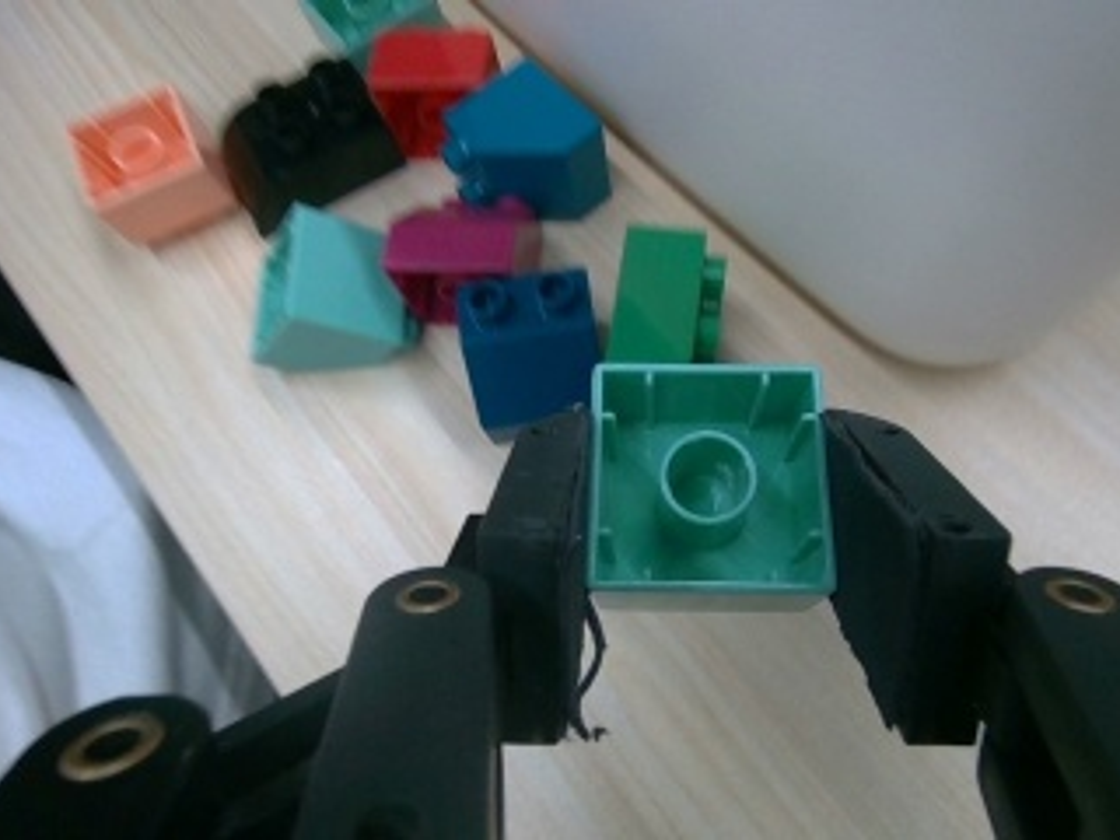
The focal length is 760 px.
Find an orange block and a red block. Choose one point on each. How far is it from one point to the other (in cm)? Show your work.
Orange block: pixel (152, 162), depth ≈ 20.7 cm
Red block: pixel (432, 82), depth ≈ 20.0 cm
Offset in the image plane ≈ 8.1 cm
Depth offset = 20.7 − 20.0 = 0.7 cm
Total distance = √(offset in the image plane² + depth offset²) = √(8.1² + 0.7²) = 8.1 cm
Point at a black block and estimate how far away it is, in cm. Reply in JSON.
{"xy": [316, 134], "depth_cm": 21.1}
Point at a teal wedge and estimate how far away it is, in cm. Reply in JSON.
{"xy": [323, 292], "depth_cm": 18.5}
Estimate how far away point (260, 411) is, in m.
0.205
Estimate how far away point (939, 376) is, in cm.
19.9
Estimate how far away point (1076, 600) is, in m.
0.068
